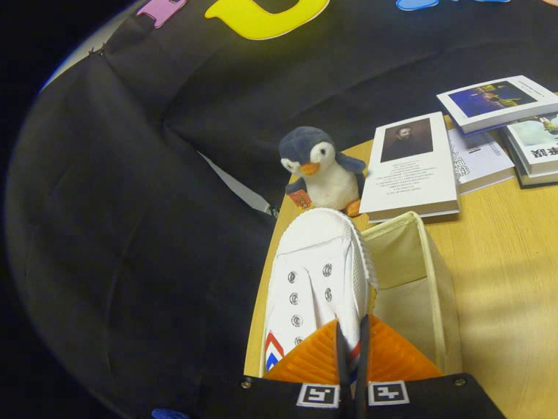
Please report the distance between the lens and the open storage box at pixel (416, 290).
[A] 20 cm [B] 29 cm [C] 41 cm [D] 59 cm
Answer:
B
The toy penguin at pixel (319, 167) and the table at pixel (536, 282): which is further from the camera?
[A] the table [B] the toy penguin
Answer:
B
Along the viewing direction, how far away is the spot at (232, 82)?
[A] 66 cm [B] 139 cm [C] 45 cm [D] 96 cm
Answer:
A
